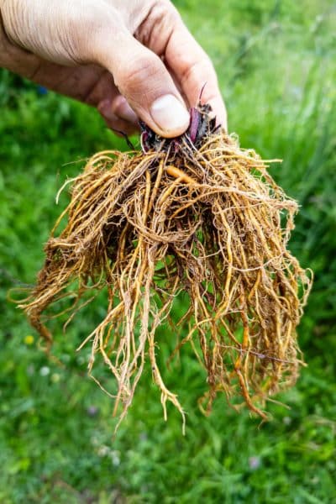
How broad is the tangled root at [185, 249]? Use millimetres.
approx. 155 millimetres
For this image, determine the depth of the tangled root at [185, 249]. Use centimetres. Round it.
approx. 37 centimetres
